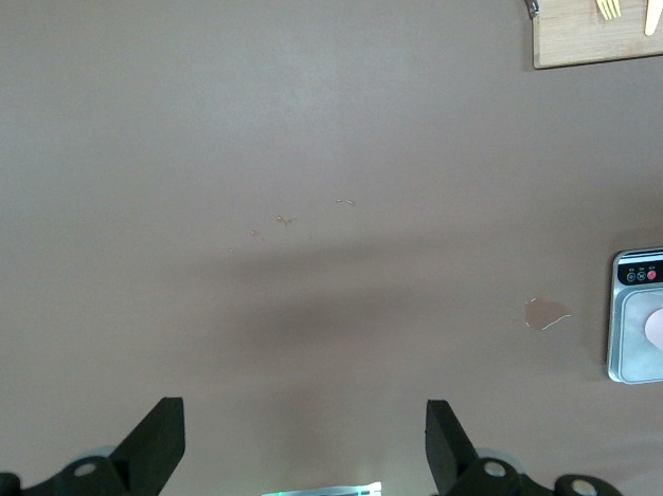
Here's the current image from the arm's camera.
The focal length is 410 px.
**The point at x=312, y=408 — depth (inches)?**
24.3 inches

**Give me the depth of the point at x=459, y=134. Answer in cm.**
53.7 centimetres

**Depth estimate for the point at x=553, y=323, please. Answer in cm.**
59.9 centimetres

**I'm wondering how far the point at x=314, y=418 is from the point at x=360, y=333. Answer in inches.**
6.1 inches

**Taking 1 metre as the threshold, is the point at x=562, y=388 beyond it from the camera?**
no

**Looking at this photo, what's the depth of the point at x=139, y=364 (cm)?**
59.4 centimetres

